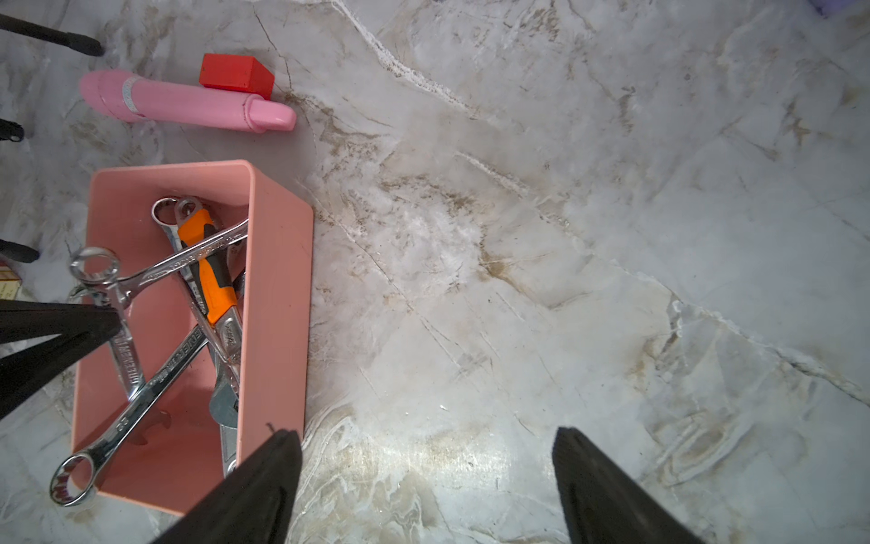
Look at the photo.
Operator: where's the red block at column 236, row 73 from the tool tip, lateral vertical and depth
[m]
Robot: 0.181 m left, 0.114 m up and 0.264 m forward.
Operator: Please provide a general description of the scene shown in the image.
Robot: A pink, open-topped bin containing several metal wrenches and a tool with an orange section stands on the left side of a stone-patterned surface. A pink cylindrical object and a small red block lie near the bin, and dark, elongated objects extend in from the left edge. Most of the surface to the right is empty.
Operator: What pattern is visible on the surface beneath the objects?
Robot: A marble-like pattern with veins
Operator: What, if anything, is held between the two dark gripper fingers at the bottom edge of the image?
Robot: The gripper fingers are open and hold nothing between them.
